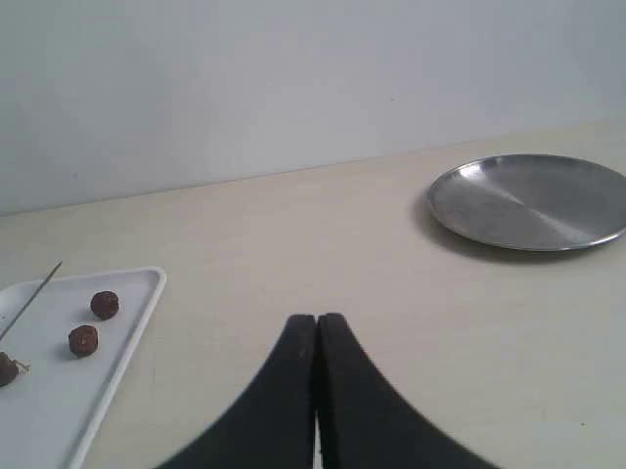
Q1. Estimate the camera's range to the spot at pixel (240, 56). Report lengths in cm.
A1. About 56.5 cm.

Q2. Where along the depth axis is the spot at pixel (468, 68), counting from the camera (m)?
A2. 0.580 m.

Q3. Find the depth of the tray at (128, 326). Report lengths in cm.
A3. 43.5 cm from the camera.

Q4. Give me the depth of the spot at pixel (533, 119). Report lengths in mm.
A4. 625 mm, roughly.

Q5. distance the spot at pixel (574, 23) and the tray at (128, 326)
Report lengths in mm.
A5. ~575 mm

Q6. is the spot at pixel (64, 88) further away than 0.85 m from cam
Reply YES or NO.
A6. NO

